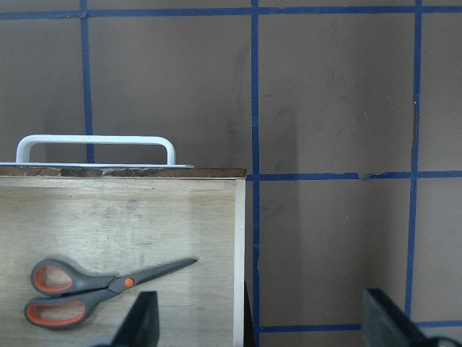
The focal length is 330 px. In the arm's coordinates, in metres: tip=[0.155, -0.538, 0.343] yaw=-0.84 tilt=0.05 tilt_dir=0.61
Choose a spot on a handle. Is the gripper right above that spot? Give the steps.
Handle: pixel (60, 312)
Spot straight below the gripper: (243, 220)
Offset right in the image ≈ -0.214 m
Offset up in the image ≈ -0.108 m
Image right, in the arm's axes = (cos(yaw), sin(yaw)) = (cos(-0.84), sin(-0.84)) = (0.667, -0.745)
Image up, in the arm's axes = (-sin(yaw), cos(yaw)) = (0.745, 0.667)
Move = offset right × image right + offset up × image up = -0.214 × (0.667, -0.745) + (-0.108) × (0.745, 0.667) = (-0.223, 0.087) m
Target = tip + move = (0.155, -0.538) + (-0.223, 0.087) = (-0.068, -0.451) m
Distance to move = √((-0.223)² + 0.087²) = 0.239 m
Lined up (within 0.02 m)? 0.239 ≥ 0.02, so no
